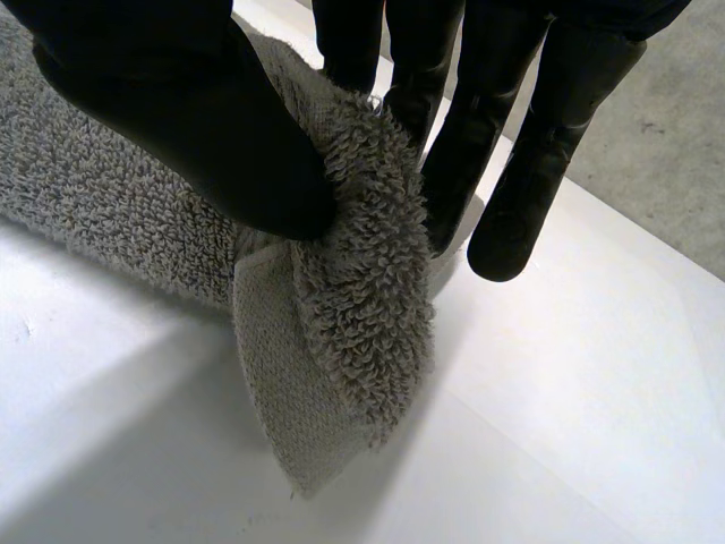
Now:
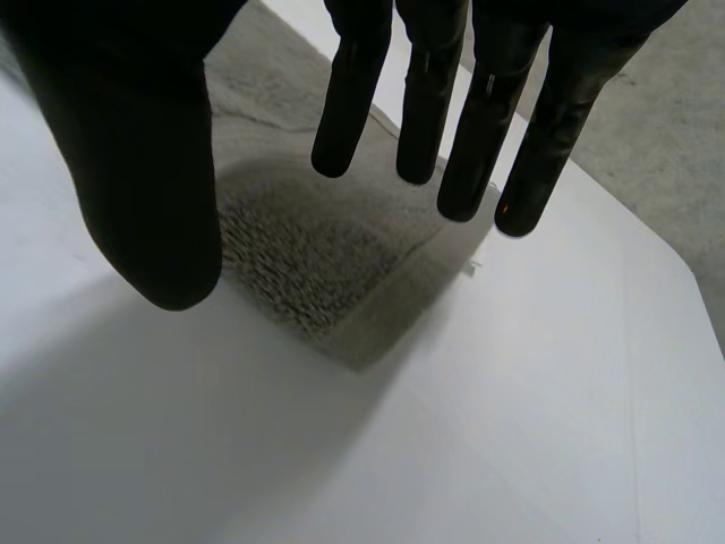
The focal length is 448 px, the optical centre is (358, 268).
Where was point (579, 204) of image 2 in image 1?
[628, 251]
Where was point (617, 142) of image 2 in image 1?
[653, 186]
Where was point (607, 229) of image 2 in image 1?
[659, 272]
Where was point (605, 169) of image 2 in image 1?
[644, 212]
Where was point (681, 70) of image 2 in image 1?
[707, 116]
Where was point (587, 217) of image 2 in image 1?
[638, 262]
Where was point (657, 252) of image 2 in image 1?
[711, 289]
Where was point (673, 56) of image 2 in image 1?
[698, 104]
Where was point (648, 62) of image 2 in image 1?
[674, 112]
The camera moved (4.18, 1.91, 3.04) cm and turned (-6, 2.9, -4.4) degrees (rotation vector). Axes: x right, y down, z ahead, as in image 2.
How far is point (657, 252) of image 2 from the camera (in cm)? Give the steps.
Match in image 1: (711, 289)
Lens distortion: small
Without the rotation = (711, 289) rotated by (6, -2.9, 4.4) degrees = (674, 267)
Shift in x = 674 - 657 = 17 px
Pixels from centre = 674 - 358 = 316 px
Depth = (focal length * move right - pixels from centre * move ahead) / shift = (448 * 4.18 - 316 * 3.04) / 17 = (1872.64 - 960.64) / 17 = 912 / 17 = 53.6 cm
